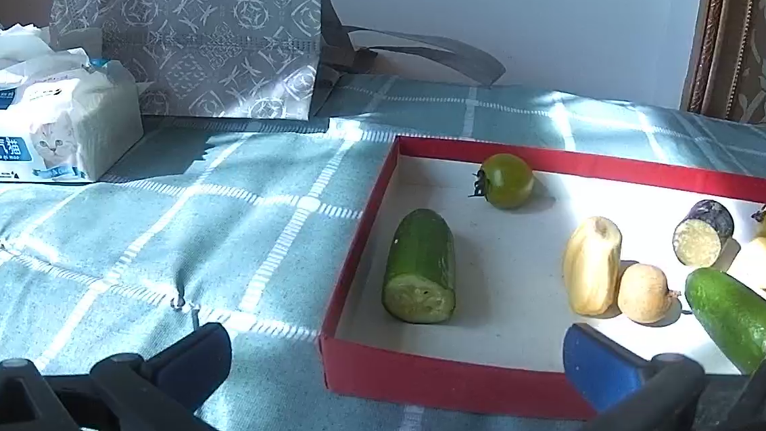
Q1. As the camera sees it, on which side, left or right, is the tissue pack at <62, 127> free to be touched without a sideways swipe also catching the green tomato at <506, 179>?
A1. Left

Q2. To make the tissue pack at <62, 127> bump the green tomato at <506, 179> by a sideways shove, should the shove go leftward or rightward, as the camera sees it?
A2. Rightward

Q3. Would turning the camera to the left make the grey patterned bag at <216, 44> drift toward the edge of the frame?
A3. No

